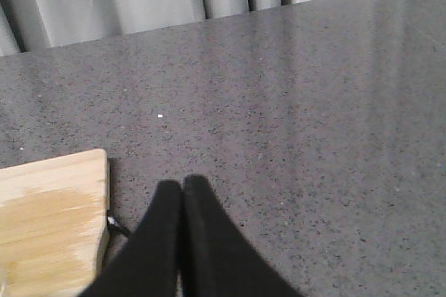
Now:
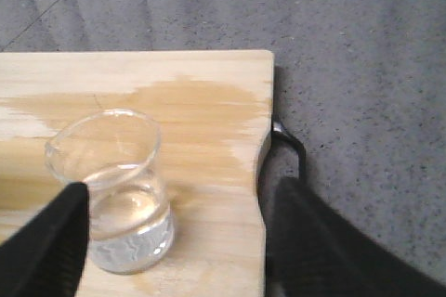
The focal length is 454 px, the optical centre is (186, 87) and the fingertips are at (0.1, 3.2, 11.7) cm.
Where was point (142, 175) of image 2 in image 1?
out of view
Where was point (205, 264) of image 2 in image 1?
out of view
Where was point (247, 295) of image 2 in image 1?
out of view
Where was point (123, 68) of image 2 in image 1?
out of view
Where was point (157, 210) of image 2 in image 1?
out of view
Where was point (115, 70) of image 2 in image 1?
out of view
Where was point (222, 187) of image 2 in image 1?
[69, 290]
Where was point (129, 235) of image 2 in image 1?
out of view
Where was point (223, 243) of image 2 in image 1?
out of view
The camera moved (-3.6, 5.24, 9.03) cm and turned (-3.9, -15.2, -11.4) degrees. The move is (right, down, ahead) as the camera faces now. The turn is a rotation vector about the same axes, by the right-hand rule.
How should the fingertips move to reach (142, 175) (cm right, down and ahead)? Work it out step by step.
Same point in image 1: out of view, so can't triangulate
Estimated depth: about 18.0 cm
Right of the camera = (x - centre x) * depth / focal length = (142 - 186) * 18.0 / 454 = -1.7 cm
Down from the camera = (y - centre y) * depth / focal length = (175 - 87) * 18.0 / 454 = 3.5 cm
Offset = (right, down, depth) - fingertips = (-1.7, 3.5, 18.0) - (0.1, 3.2, 11.7) = (-1.8, 0.3, 6.3) cm
Between the fingers? no
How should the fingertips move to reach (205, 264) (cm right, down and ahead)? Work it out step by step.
Same point in image 1: out of view, so can't triangulate
Estimated depth: about 20.3 cm
Right of the camera = (x - centre x) * depth / focal length = (205 - 186) * 20.3 / 454 = 0.8 cm
Down from the camera = (y - centre y) * depth / focal length = (264 - 87) * 20.3 / 454 = 7.9 cm
Offset = (right, down, depth) - fingertips = (0.8, 7.9, 20.3) - (0.1, 3.2, 11.7) = (0.7, 4.7, 8.6) cm
Between the fingers? no
